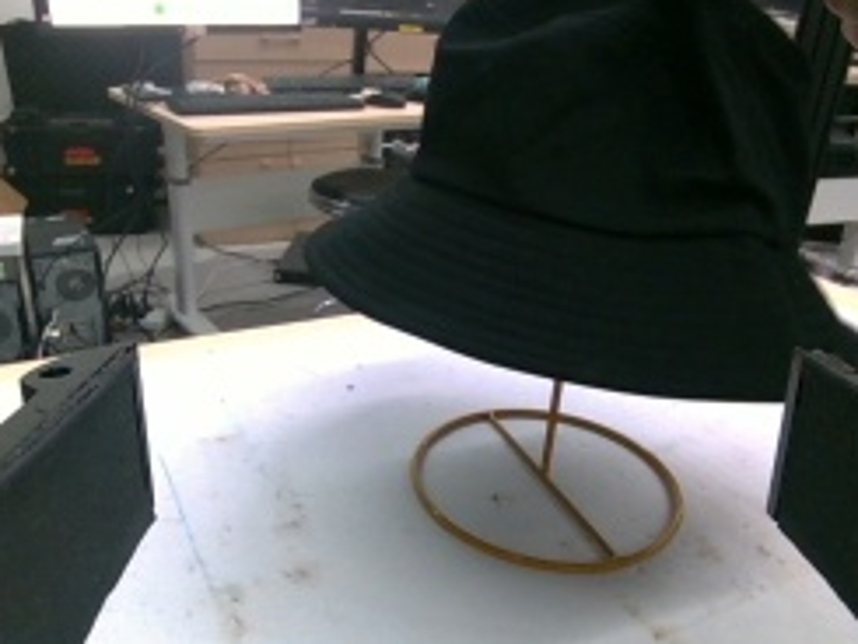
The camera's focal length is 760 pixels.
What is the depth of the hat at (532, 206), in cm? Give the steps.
Actual size ≈ 21.9 cm
Edges: (310, 260), (808, 141)
Apparent size = √((808 - 310)² + (260 - 141)²) = 512 px
Distance from the camera = focal length × actual size / apparent size = 760 × 21.9 / 512 = 32.5 cm
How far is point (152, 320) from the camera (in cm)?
218.5
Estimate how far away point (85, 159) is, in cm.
280.1
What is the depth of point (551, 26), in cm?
31.5
